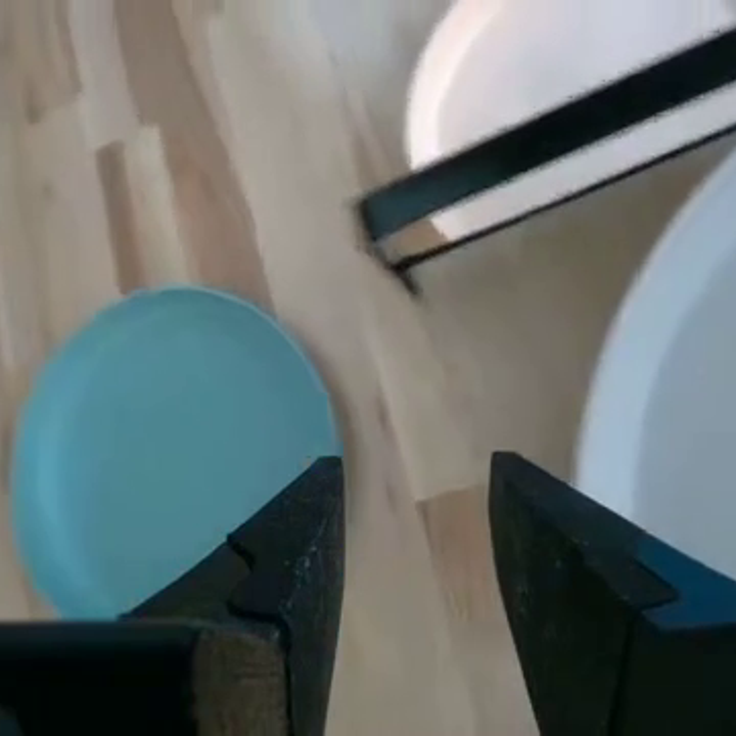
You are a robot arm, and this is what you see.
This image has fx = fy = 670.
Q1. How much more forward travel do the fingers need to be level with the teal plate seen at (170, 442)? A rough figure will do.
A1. 22 centimeters

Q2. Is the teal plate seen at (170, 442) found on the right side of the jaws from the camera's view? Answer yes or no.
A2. No

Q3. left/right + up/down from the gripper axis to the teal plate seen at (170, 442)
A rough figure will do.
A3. Left 11 centimeters / down 10 centimeters

